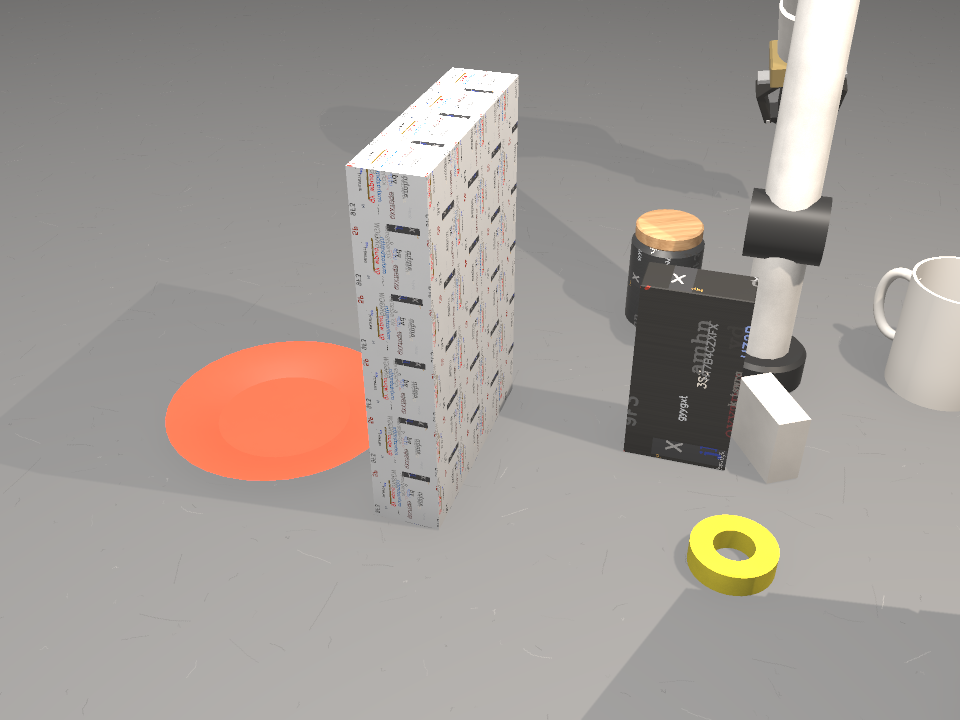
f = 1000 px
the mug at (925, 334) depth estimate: 0.894m
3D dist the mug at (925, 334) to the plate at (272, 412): 0.595m
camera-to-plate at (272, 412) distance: 0.915m
